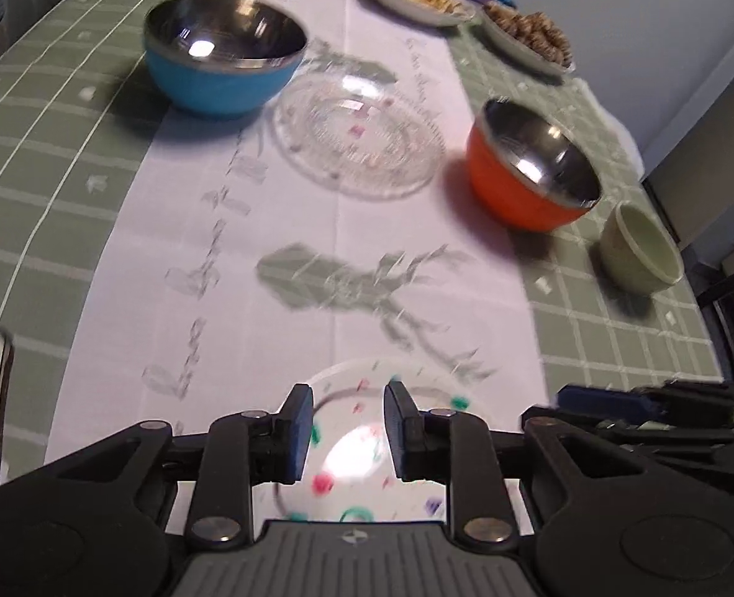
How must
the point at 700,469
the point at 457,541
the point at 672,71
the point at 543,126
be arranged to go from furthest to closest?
the point at 672,71 > the point at 543,126 > the point at 700,469 > the point at 457,541

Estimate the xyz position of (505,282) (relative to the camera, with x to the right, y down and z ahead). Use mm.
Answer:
(110, -12, 358)

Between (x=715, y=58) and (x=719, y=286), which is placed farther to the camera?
(x=715, y=58)

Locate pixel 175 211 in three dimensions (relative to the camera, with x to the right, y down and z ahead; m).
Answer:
(-0.123, -0.056, 0.278)

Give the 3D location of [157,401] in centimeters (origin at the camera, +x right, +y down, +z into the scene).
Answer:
(-10.6, 5.3, 21.4)

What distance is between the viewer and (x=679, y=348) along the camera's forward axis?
16.31 inches

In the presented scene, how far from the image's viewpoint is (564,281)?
391 mm

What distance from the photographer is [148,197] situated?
0.28m

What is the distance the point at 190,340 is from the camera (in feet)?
0.78

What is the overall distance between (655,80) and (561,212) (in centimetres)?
135.3

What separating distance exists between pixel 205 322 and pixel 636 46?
1.50 meters

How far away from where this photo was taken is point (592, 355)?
35.3 cm

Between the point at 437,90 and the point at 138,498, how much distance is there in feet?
1.73

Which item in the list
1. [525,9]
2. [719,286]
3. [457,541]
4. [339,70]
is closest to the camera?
[457,541]

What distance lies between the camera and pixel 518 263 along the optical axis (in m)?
0.38

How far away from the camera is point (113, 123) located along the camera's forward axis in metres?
0.30

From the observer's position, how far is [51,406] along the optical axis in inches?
7.41

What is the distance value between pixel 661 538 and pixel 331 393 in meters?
0.20

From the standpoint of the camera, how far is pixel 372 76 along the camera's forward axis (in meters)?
0.46

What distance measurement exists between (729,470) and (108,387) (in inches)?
10.86

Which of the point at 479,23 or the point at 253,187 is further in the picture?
the point at 479,23

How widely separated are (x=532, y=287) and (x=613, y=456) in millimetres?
305

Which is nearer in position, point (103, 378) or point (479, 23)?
point (103, 378)
